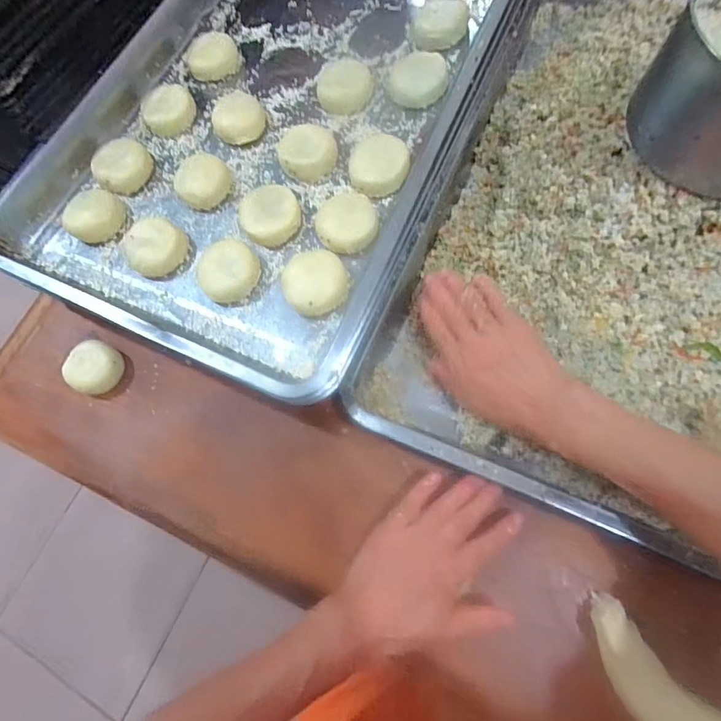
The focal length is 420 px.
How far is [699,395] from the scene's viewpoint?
1.002 ft

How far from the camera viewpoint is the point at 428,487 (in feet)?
1.124

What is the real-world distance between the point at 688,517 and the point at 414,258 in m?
0.281

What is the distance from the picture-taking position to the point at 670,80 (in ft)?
0.970

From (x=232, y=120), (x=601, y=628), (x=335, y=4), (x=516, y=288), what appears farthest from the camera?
(x=335, y=4)

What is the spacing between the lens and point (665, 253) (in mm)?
321

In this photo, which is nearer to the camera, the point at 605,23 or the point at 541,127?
the point at 541,127

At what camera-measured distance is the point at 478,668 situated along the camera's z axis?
31.6cm

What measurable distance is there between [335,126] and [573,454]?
0.401 metres

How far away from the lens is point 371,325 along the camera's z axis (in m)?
0.380

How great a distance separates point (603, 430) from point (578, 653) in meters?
0.176

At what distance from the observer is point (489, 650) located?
319mm

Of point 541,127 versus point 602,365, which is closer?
point 602,365

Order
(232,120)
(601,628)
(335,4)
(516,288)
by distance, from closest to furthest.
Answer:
(601,628)
(516,288)
(232,120)
(335,4)

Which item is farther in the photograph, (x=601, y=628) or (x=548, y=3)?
(x=548, y=3)

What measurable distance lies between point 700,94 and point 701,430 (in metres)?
0.231

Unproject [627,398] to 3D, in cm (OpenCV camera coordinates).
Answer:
(19.8, 2.8, 31.3)

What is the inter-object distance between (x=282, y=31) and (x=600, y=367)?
0.538 m

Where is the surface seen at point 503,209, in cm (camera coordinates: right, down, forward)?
(14.4, -15.2, 42.6)

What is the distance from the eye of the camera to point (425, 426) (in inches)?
14.93

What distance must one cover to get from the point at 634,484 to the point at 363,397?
211 mm

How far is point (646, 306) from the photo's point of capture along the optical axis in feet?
1.051

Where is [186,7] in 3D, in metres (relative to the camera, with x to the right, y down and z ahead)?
(-0.216, -0.438, 0.524)
